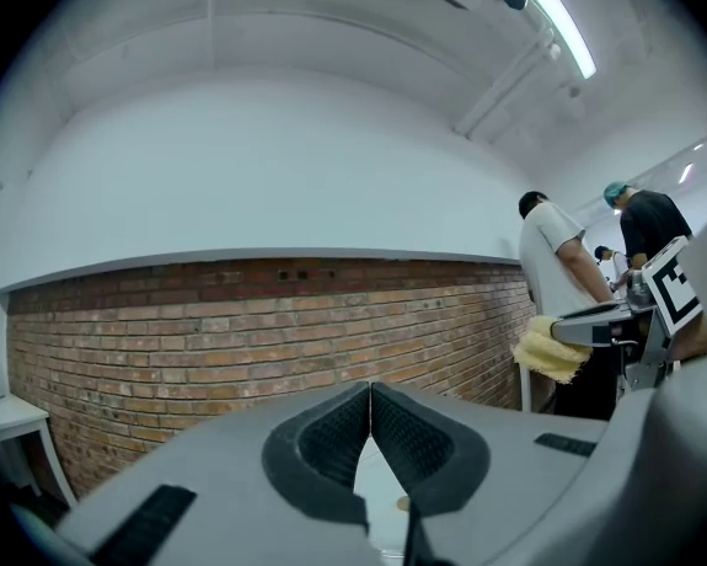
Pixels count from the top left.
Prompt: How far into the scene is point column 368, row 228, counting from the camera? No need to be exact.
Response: about 72 cm

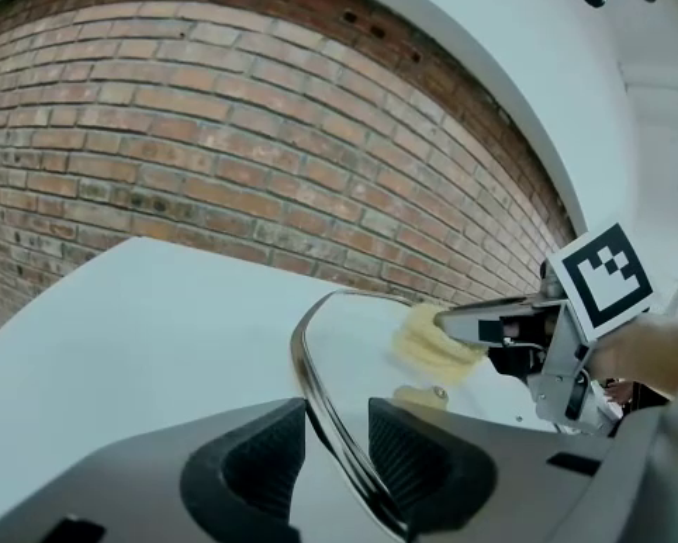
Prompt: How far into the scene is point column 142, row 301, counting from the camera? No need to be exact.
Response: about 18 cm

